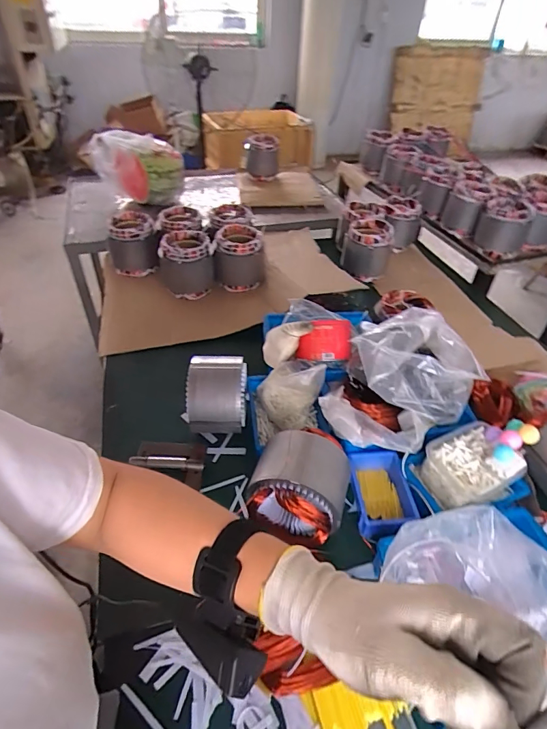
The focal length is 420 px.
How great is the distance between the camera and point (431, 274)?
4.723ft

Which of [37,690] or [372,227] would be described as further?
[372,227]

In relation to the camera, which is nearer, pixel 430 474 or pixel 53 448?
pixel 53 448

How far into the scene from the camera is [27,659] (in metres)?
0.247

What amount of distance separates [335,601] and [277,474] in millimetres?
411

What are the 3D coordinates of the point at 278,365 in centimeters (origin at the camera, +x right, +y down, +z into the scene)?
(1.1, 0.2, 89.6)

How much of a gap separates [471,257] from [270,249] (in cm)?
70.5

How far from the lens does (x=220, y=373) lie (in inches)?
32.65

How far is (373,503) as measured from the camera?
0.782m

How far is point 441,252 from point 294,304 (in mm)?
818

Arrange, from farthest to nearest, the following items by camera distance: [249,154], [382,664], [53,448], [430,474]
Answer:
[249,154] > [430,474] > [53,448] > [382,664]

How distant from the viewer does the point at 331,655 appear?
21.3 cm

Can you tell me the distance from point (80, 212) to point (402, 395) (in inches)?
60.32

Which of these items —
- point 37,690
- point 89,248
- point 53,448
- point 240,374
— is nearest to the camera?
point 37,690

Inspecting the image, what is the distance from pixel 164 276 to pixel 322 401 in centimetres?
86.0

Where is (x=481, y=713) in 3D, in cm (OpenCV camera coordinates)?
(8.7, 14.7, 17.5)

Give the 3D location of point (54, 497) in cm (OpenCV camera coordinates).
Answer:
(-15.5, 9.3, 29.4)

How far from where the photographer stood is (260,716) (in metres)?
0.553

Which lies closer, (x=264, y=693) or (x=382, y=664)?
(x=382, y=664)

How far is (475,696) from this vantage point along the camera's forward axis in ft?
0.582

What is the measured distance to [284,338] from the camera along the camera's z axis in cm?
93.5

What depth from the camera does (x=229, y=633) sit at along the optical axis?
288mm

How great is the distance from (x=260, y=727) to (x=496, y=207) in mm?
1495
